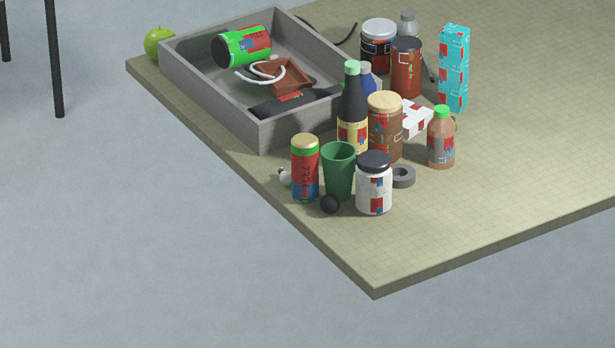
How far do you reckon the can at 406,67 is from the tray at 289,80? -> Roughly 0.8 ft.
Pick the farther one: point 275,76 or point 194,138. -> Point 194,138.
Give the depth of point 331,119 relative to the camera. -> Roughly 13.7 ft.
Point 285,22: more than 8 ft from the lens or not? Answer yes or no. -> Yes.
